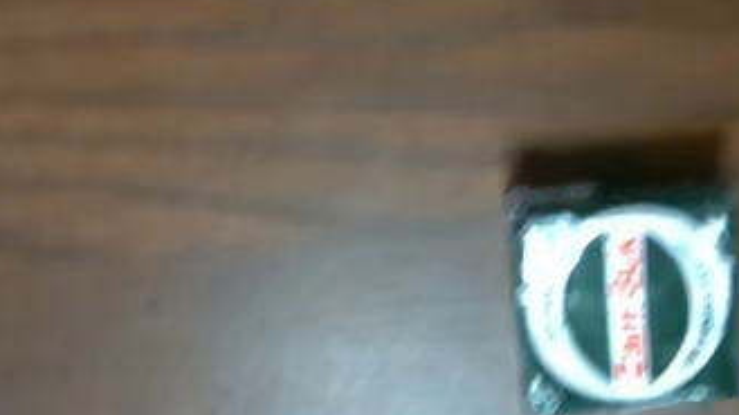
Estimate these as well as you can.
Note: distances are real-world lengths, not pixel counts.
The spot at 52,28 lies at a distance from the spot at 5,344 of about 3.9 inches.
The spot at 207,191 appears at a camera distance of 8.8 inches.
The distance between the camera and the spot at 52,28 comes out to 8.7 inches.
In camera coordinates, the spot at 295,277 has a depth of 8.9 inches.
In the real scene, the spot at 396,229 and the spot at 295,277 are separated by 1.4 inches, point to point.
From the viewpoint of this photo, the spot at 5,344 is 9.7 inches away.
Measured from the camera, the spot at 573,301 is 7.5 inches away.
